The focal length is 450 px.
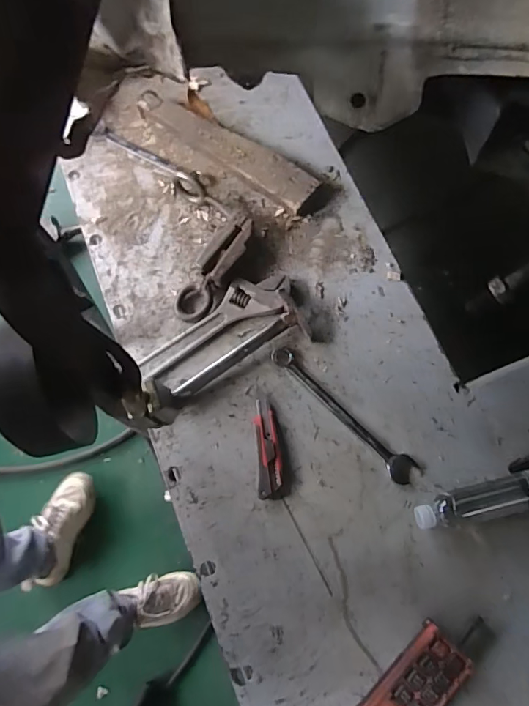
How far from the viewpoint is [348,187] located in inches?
34.29

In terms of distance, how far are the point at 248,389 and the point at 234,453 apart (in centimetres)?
10.7

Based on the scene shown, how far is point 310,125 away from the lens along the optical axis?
906 mm

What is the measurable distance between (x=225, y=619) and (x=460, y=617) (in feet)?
1.11

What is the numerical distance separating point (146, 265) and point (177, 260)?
5.6cm

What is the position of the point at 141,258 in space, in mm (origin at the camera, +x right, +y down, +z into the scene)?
(-217, -166, 825)

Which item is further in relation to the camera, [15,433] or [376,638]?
[376,638]

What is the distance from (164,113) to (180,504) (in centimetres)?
72.7

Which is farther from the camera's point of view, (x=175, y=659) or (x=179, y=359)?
(x=175, y=659)

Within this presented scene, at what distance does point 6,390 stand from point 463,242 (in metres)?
1.35

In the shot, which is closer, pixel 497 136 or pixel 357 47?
pixel 357 47

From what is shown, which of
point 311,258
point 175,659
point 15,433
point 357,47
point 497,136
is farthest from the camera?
point 175,659

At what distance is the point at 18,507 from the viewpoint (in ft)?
3.75

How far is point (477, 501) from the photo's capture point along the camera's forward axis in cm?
63.7

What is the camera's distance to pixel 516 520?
649 mm

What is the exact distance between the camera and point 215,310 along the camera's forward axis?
0.77m

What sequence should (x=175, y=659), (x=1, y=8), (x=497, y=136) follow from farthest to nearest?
(x=175, y=659) → (x=497, y=136) → (x=1, y=8)

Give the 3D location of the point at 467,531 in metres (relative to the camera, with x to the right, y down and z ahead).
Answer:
(0.303, 0.267, 0.643)

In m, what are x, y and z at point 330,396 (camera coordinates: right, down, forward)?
(0.108, 0.072, 0.731)

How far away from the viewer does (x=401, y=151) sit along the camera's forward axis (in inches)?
53.59

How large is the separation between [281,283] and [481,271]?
2.867 feet

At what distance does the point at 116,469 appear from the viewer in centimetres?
124.9

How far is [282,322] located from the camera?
746 mm
